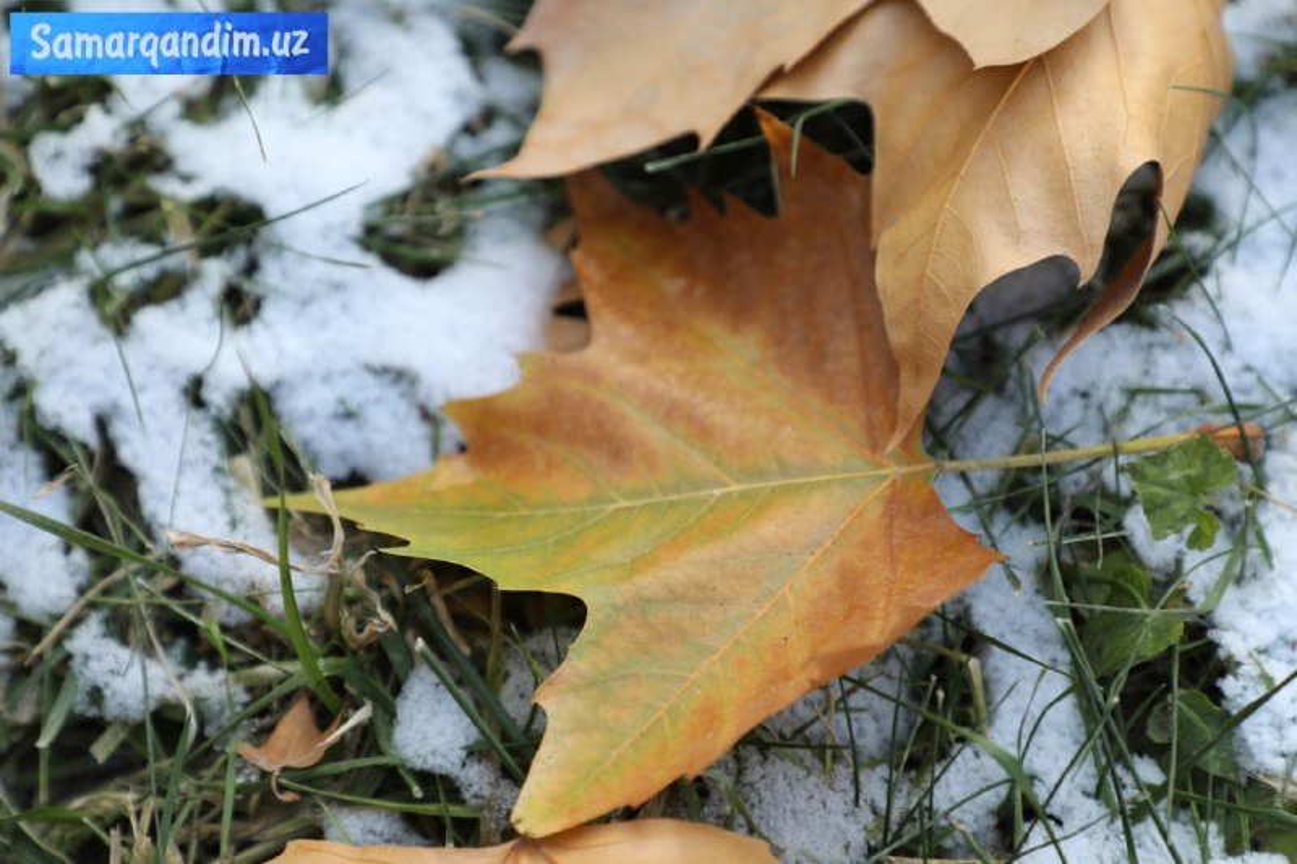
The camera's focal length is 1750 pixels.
how far away is the fallen leaf fragment at (696, 487) from the camera in this shot
Use cm. Roughly is fine. Spell it out.
thirty-six centimetres
So how far away from us is the leaf stem in this picture, in cm? Roughly is fine. Spell it out.
thirty-seven centimetres
What's the as-the-crow-flies distance from the leaf stem at (1069, 454) to the fallen leaf fragment at (696, 487), in cm? Roughly is fine. Spell it out.
eight centimetres
What's the distance to the spot at pixel (672, 490) from the camera position, in cm? Roughly is fine. Spell it out.
thirty-six centimetres
